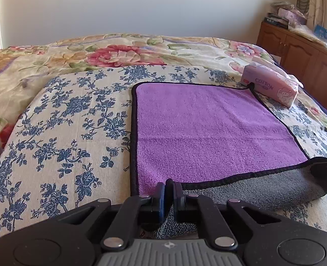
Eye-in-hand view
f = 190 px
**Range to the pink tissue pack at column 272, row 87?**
I'd estimate 15.9 inches.

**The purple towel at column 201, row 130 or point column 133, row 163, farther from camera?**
the purple towel at column 201, row 130

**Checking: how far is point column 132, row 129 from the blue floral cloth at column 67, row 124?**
It's about 4.1 inches.

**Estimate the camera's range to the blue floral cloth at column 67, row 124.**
10.2 inches, roughly.

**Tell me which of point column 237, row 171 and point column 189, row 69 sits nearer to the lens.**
Point column 237, row 171 is closer.

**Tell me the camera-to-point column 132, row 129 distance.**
I'd estimate 10.1 inches.

